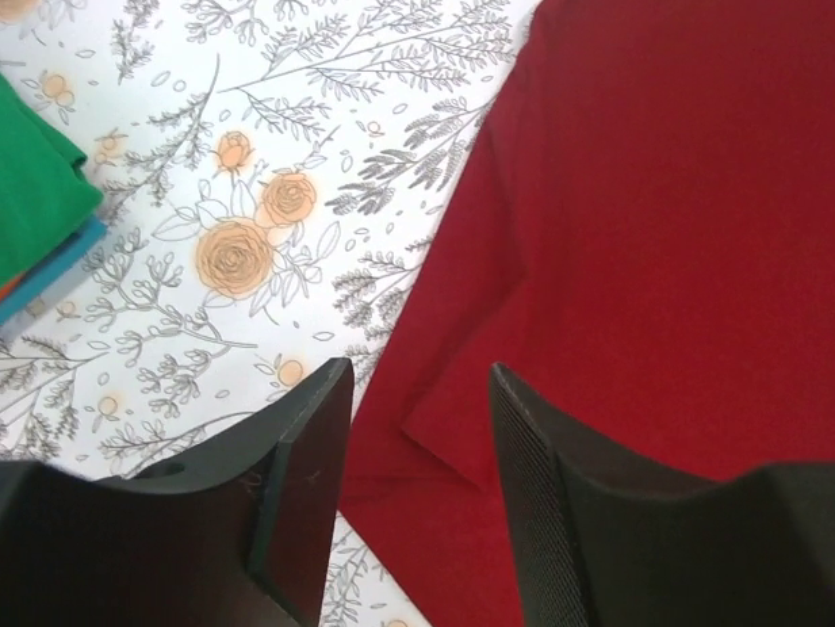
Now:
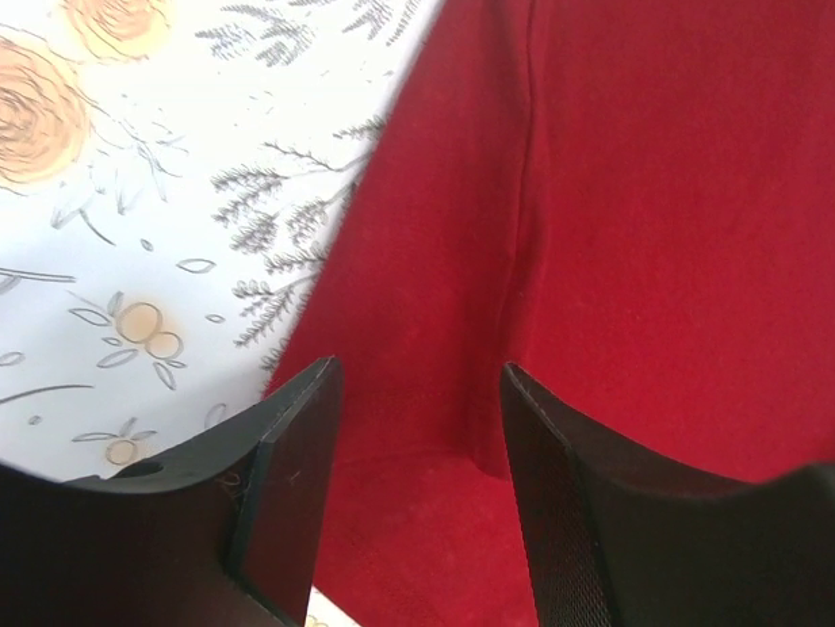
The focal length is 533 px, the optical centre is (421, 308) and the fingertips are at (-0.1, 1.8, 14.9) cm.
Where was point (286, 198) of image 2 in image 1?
[377, 290]
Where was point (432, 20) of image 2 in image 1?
[466, 171]
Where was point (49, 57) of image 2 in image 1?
[254, 228]
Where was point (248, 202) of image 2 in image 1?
[354, 295]
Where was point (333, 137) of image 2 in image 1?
[406, 250]
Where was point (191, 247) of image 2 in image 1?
[320, 324]
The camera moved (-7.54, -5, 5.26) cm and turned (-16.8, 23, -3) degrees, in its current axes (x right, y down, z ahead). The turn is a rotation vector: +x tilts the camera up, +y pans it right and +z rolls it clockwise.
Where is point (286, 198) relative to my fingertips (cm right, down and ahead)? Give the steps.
Same point in image 1: (377, 290)
Lens distortion: small
With the camera's turn undone = (377, 290) rotated by (16.8, -23, 3) degrees = (135, 102)
Shift in x = 135 - 286 = -151 px
Pixels from centre = 135 - 421 = -286 px
Depth = (focal length * move right - pixels from centre * move ahead) / shift = (533 * (-7.54) - (-286) * 5.26) / (-151) = (-4018.82 - (-1504.36)) / (-151) = -2514.46 / (-151) = 16.7 cm
Right of the camera = (x - centre x) * depth / focal length = (286 - 421) * 16.7 / 533 = -4.2 cm
Down from the camera = (y - centre y) * depth / focal length = (198 - 308) * 16.7 / 533 = -3.4 cm
From the fingertips = (right, down, depth) - fingertips = (-4.2, -3.4, 16.7) - (-0.1, 1.8, 14.9) = (-4.1, -5.2, 1.8) cm
Between the fingers? no
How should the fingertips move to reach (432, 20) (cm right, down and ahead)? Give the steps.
Same point in image 1: (466, 171)
Lens distortion: small
With the camera's turn undone = (466, 171) rotated by (16.8, -23, 3) degrees = (249, -32)
Shift in x = 249 - 432 = -183 px
Pixels from centre = 249 - 421 = -172 px
Depth = (focal length * move right - pixels from centre * move ahead) / shift = (533 * (-7.54) - (-172) * 5.26) / (-183) = (-4018.82 - (-904.72)) / (-183) = -3114.1 / (-183) = 17.0 cm
Right of the camera = (x - centre x) * depth / focal length = (432 - 421) * 17.0 / 533 = 0.4 cm
Down from the camera = (y - centre y) * depth / focal length = (20 - 308) * 17.0 / 533 = -9.2 cm
From the fingertips = (right, down, depth) - fingertips = (0.4, -9.2, 17.0) - (-0.1, 1.8, 14.9) = (0.5, -11.0, 2.1) cm
Between the fingers? no
